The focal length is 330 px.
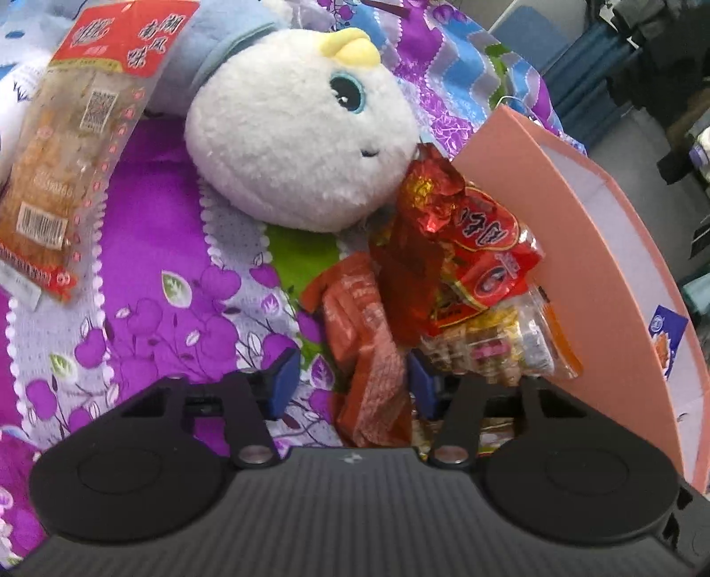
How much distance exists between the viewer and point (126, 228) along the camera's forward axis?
14.8 centimetres

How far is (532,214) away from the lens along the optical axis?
18.1 cm

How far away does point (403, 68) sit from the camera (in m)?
0.415

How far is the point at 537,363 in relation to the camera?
6.05 inches

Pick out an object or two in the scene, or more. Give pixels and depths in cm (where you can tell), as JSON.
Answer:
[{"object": "shiny red packet", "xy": [471, 249], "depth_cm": 16.4}, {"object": "purple floral bedspread", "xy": [146, 311], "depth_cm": 13.7}, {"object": "red label", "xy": [127, 35]}, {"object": "white plush toy", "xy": [288, 147], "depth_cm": 13.7}, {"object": "clear cracker bag", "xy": [502, 351]}, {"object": "pink box", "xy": [590, 249], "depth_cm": 14.9}]

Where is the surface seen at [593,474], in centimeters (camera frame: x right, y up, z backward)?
(4.7, -3.9, -4.4)

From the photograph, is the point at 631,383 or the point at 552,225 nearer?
the point at 631,383

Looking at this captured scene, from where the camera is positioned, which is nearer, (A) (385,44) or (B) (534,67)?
(A) (385,44)

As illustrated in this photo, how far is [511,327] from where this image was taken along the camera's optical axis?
156 millimetres

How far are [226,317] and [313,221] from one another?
66 millimetres

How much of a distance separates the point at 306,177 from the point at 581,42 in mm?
2554

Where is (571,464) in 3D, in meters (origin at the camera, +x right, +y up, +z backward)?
(0.044, -0.037, -0.049)

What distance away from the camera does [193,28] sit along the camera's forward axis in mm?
117

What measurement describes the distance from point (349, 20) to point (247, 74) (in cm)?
31.2

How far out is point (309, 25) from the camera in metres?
0.246

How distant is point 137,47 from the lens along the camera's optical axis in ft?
0.344

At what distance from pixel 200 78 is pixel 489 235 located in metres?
0.170

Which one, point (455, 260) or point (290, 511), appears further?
point (455, 260)
